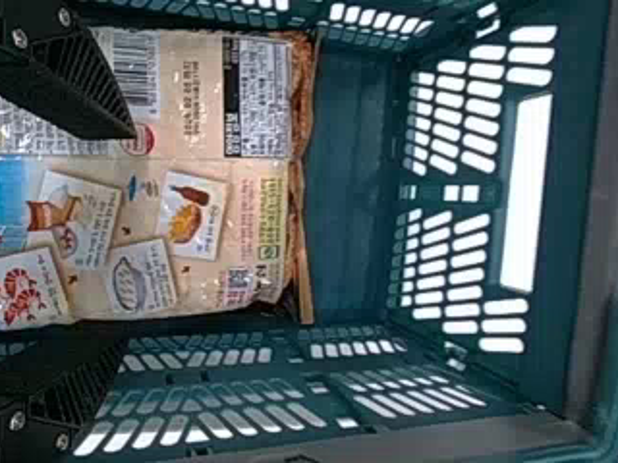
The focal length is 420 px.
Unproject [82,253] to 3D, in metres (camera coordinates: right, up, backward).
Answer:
(-0.105, -0.010, -0.186)

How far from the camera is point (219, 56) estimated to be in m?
0.202

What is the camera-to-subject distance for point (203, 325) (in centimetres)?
25.4

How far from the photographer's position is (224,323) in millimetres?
259

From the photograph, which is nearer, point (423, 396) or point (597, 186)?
point (597, 186)

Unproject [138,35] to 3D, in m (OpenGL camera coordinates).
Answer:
(-0.080, 0.093, -0.190)

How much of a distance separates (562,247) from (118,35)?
0.215 m

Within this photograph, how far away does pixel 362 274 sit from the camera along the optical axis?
11.46 inches

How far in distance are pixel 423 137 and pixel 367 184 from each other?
1.81 inches

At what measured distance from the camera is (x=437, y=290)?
0.254 m

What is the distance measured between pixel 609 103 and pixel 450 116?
3.73 inches

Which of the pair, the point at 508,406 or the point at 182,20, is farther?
the point at 182,20

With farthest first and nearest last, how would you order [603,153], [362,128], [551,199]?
[362,128], [551,199], [603,153]

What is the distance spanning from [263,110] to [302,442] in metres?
0.153

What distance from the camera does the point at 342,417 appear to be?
0.559ft

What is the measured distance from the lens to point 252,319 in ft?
0.865

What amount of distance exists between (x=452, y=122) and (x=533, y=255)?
92mm

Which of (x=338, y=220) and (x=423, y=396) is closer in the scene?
(x=423, y=396)

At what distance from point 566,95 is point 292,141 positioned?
0.124m

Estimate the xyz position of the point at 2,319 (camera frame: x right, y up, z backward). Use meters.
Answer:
(-0.138, -0.040, -0.177)

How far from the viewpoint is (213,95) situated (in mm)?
203

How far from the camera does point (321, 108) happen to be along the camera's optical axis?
0.270 metres

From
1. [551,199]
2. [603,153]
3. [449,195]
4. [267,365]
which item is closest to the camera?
[603,153]
